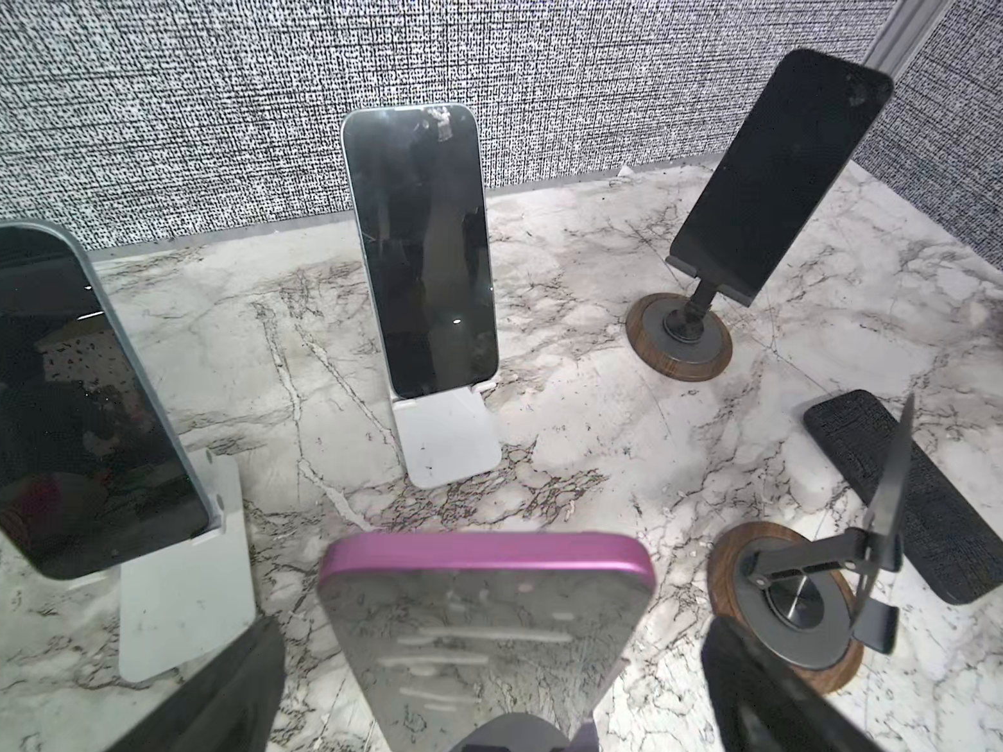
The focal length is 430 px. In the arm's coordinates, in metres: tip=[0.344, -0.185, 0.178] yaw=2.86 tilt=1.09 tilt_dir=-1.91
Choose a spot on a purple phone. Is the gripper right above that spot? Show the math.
Purple phone: pixel (484, 634)
Going straight down, the gripper lands at: (488, 635)
Offset right in the picture ~ 0.000 m
Offset up in the picture ~ 0.001 m
Picture right, in the arm's axes = (cos(yaw), sin(yaw)) = (cos(2.86), sin(2.86)) = (-0.961, 0.278)
Picture up, in the arm's axes = (-sin(yaw), cos(yaw)) = (-0.278, -0.961)
Move = offset right * picture right + offset up * picture up = 0.000 * (-0.961, 0.278) + 0.001 * (-0.278, -0.961) = (0.000, -0.001) m
New position = tip + move = (0.344, -0.185) + (0.000, -0.001) = (0.344, -0.186) m
Length of the move = sqrt(0.000**2 + (-0.001)**2) = 0.001 m
Lined up (within 0.02 m)? 0.001 < 0.02, so yes
